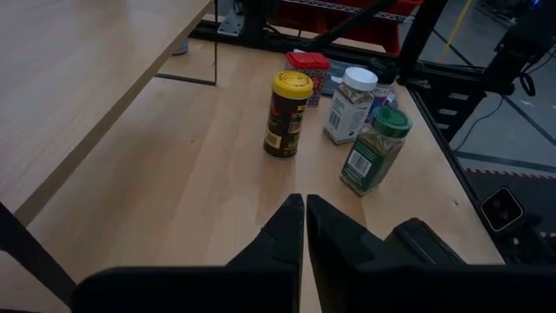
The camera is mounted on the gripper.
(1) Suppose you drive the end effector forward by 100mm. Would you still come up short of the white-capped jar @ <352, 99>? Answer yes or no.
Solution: yes
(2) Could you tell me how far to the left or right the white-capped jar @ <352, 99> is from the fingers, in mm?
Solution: Estimate: 86mm to the right.
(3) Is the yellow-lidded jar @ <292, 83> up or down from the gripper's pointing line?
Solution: You'd move up.
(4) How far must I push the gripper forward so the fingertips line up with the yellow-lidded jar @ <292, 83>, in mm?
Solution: Estimated 241mm.
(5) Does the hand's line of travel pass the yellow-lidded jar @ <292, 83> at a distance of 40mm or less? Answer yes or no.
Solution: yes
